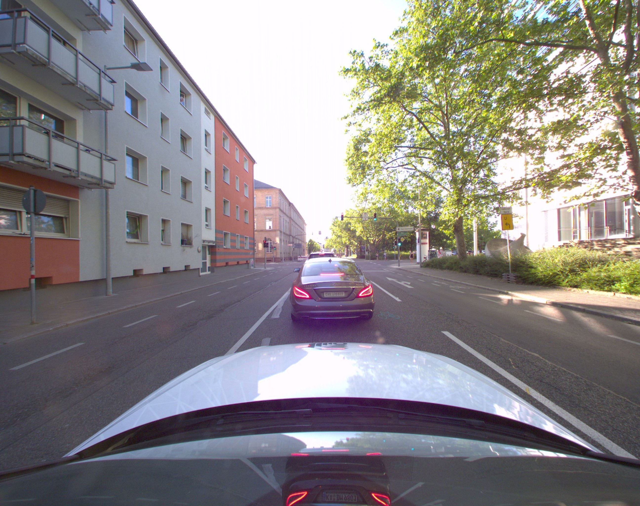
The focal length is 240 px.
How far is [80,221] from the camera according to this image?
8282 millimetres

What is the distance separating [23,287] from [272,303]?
22.4ft

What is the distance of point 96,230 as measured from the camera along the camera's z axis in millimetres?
8839

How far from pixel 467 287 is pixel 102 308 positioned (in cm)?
1334

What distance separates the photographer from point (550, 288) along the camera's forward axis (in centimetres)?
906

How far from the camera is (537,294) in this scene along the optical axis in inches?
321

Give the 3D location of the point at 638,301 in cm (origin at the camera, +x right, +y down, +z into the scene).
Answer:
(851, 134, 648)

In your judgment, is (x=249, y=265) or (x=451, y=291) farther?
(x=249, y=265)

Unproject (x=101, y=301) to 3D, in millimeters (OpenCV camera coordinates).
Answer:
(-7533, 1669, 8076)

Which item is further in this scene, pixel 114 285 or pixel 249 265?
pixel 249 265

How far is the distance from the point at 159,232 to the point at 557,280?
1761cm

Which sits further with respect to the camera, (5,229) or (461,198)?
(461,198)

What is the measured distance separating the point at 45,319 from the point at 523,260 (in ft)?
55.8

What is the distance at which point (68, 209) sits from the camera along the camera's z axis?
26.9 ft

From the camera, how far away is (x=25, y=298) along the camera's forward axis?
22.5 ft

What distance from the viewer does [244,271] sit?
70.3 feet

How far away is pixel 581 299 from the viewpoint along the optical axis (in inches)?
280

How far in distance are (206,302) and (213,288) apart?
3.75m

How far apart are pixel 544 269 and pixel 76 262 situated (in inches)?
680

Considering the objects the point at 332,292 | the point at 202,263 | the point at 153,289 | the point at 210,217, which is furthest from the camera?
the point at 210,217

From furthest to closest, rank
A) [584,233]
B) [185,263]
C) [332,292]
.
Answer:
[584,233], [185,263], [332,292]

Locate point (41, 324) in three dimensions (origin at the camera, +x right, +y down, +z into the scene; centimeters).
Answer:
(-668, 169, 566)

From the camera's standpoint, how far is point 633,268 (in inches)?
281
